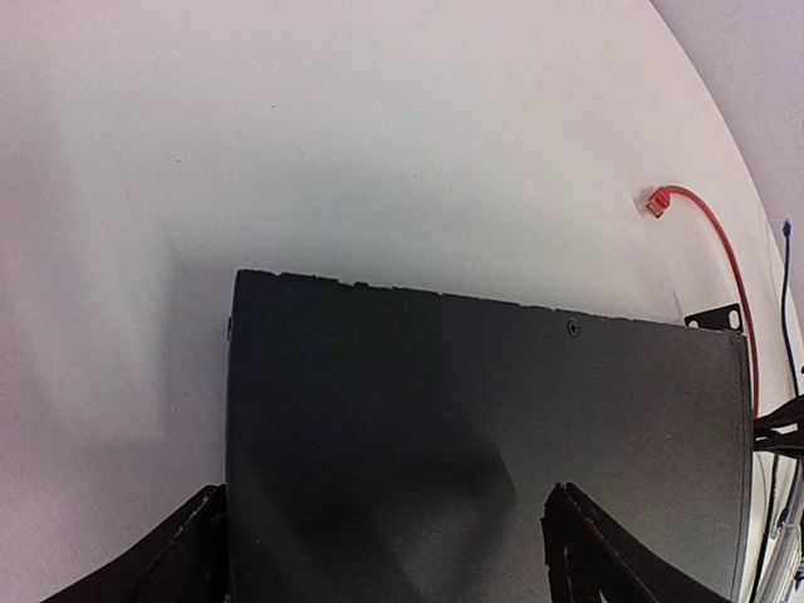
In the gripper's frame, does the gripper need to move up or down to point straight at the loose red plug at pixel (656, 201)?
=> You'd move up.
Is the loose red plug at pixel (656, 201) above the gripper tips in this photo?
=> Yes.
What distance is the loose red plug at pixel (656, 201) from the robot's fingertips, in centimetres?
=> Around 26.7 cm, I'd say.
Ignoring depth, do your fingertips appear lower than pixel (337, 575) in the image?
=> No.
